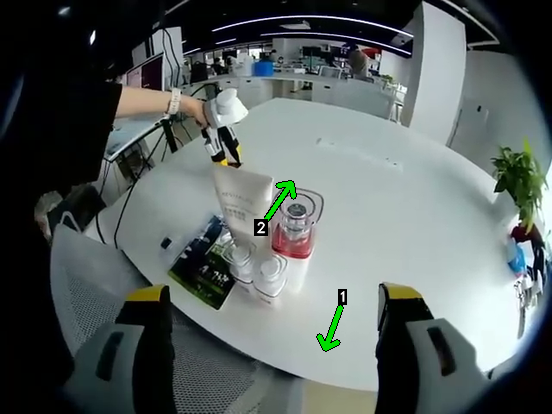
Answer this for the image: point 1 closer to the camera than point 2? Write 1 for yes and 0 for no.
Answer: 1
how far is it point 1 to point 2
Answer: 334mm
